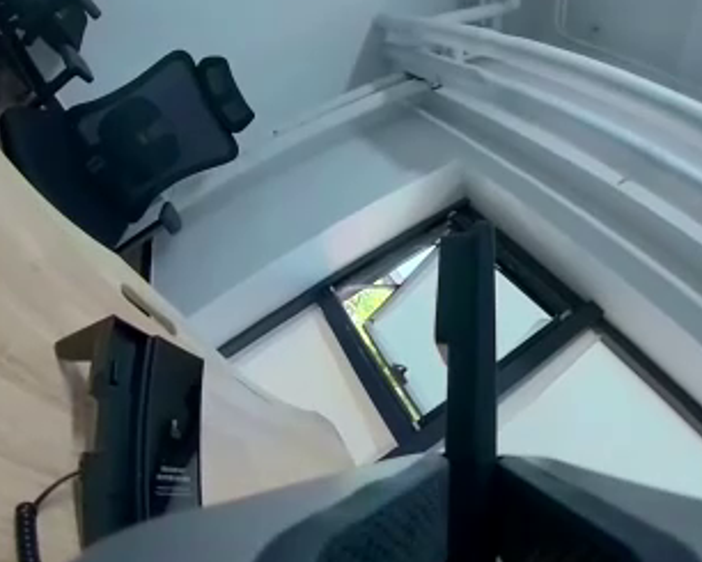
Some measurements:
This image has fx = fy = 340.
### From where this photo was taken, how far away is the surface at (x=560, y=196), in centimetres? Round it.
118 centimeters.

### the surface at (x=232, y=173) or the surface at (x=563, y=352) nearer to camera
The surface at (x=563, y=352).

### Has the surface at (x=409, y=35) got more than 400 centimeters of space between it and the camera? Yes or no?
No.

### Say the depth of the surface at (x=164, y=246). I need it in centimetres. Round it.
195 centimeters.

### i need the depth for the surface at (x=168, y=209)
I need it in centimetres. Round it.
110 centimeters.

